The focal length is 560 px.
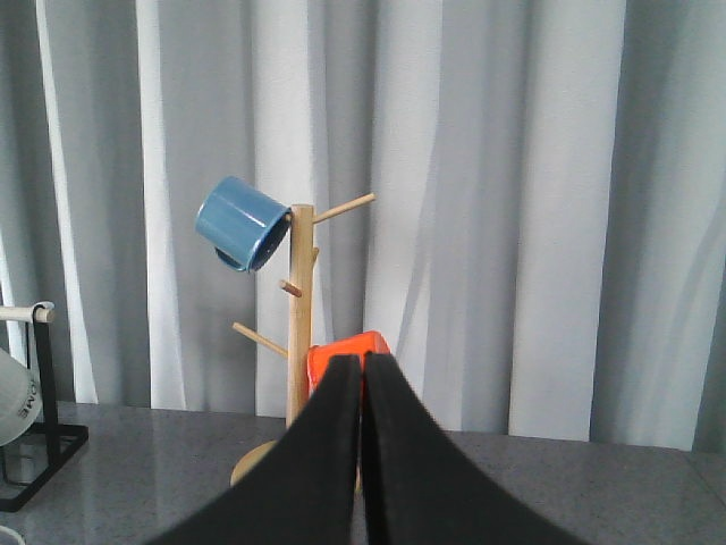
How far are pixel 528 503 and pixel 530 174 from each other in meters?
0.341

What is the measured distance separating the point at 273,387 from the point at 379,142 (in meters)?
0.332

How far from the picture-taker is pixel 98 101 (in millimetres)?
664

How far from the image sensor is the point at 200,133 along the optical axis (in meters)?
0.660

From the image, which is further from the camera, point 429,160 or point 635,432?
point 635,432

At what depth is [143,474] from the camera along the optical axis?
1.926 ft

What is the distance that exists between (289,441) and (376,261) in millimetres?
580

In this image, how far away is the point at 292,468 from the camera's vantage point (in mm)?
72

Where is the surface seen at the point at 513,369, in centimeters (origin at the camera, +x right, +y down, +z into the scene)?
(18.5, 13.2, 67.1)

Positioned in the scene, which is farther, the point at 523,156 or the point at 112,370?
the point at 112,370

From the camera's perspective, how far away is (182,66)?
62.8 centimetres

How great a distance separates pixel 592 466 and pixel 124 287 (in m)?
0.602

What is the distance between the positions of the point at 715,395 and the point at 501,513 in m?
0.749

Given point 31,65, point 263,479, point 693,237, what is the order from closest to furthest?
point 263,479 < point 693,237 < point 31,65

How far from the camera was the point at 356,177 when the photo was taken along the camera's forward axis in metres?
0.664

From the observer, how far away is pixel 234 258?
53.3cm

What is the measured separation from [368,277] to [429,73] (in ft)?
0.791

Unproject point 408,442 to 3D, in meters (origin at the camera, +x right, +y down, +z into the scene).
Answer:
(0.007, 0.026, 0.079)

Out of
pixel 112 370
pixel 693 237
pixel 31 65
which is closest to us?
pixel 693 237

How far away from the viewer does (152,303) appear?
0.684 meters

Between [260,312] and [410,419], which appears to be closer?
[410,419]

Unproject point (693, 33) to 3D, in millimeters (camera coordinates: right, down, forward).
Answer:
(335, -226, 564)

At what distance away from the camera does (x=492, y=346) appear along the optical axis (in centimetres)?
68.4
